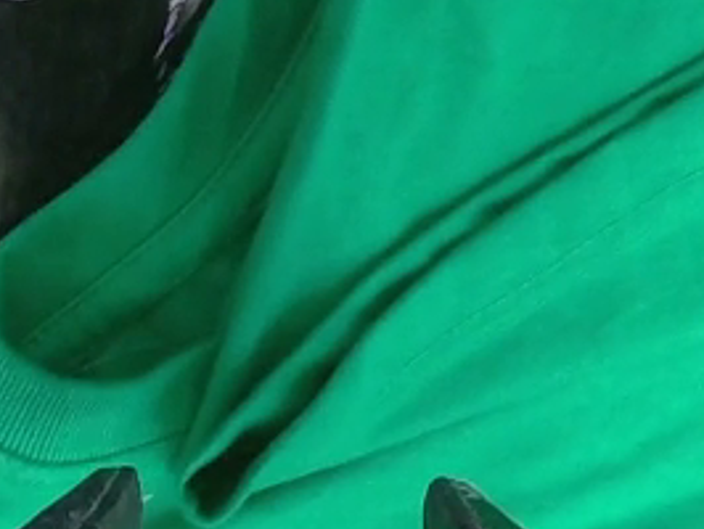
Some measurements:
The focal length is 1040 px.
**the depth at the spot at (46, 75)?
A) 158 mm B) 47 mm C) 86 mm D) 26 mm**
A)

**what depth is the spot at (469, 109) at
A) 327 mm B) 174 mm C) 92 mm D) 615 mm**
B)

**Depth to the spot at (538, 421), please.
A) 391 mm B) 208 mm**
B)

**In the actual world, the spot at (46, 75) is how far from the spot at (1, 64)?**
7 mm

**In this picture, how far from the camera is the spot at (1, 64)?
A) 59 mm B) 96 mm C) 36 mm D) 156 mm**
D)

